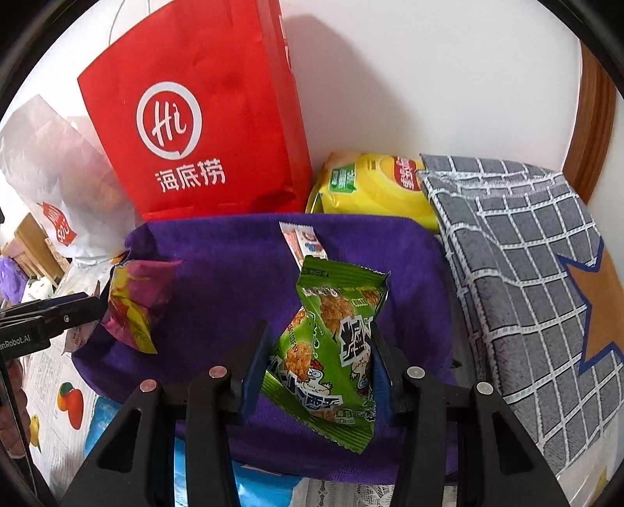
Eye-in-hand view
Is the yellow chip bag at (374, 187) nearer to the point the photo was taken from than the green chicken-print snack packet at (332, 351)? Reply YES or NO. NO
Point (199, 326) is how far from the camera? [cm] About 19.5 centimetres.
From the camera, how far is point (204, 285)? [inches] Roughly 8.8 inches from the viewpoint.
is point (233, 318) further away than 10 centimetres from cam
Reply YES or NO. YES
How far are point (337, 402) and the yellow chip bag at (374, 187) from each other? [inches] Straight line: 8.1 inches.
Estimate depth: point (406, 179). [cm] Approximately 23.8 centimetres.
